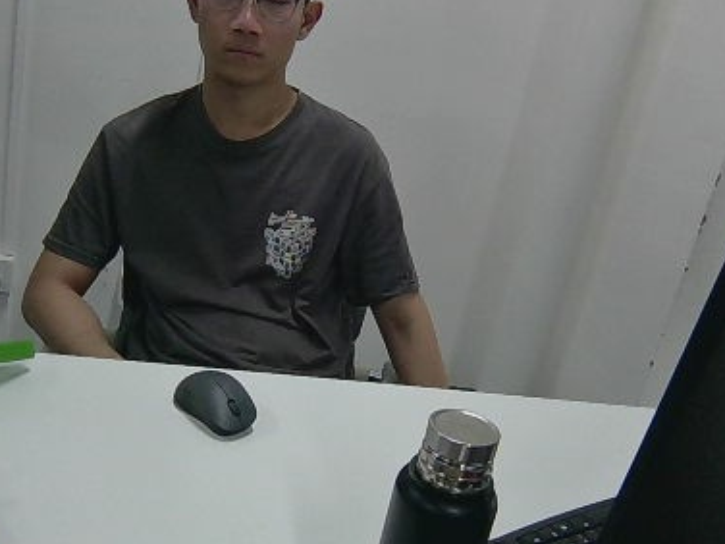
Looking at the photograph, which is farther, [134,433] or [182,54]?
[182,54]

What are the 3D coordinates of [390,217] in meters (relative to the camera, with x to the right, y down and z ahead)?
(0.042, -0.083, 1.358)

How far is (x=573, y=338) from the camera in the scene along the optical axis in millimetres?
2175

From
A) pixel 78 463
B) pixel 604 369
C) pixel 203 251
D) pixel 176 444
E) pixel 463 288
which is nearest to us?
pixel 78 463

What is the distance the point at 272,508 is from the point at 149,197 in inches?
24.85

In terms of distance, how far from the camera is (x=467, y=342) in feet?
8.50

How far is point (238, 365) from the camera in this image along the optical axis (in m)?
1.30

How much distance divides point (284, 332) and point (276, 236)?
0.475ft

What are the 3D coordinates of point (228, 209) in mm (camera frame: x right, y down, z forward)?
(-199, -93, 1320)

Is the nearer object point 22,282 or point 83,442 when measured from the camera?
point 83,442

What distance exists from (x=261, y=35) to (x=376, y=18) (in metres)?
1.04

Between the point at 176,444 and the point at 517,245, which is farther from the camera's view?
the point at 517,245

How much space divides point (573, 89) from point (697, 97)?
28.5 cm

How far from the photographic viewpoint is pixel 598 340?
2.08 meters

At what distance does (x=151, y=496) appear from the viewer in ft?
2.66

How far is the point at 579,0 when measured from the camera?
2.23 meters

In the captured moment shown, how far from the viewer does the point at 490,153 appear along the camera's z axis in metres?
2.38

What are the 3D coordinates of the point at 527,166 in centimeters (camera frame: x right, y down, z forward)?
(43.0, -27.5, 236.9)

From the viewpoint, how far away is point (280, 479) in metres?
0.88

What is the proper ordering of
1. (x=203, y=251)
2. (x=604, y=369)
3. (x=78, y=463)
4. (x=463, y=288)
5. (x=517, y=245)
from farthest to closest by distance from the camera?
(x=463, y=288), (x=517, y=245), (x=604, y=369), (x=203, y=251), (x=78, y=463)

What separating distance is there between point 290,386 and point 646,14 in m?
1.34

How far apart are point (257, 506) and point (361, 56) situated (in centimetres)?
158.5

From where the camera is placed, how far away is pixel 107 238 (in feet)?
4.39
